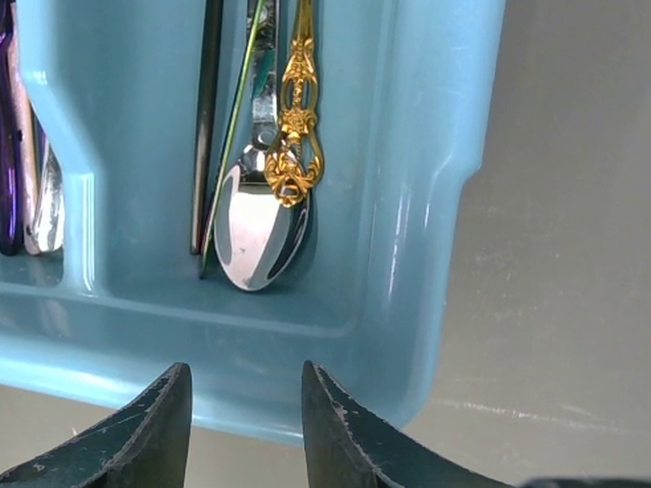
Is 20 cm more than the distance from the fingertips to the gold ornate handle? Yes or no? Yes
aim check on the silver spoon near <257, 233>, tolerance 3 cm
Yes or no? Yes
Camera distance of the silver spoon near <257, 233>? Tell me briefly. Roughly 21.4 cm.
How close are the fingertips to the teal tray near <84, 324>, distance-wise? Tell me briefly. Approximately 7.8 cm.
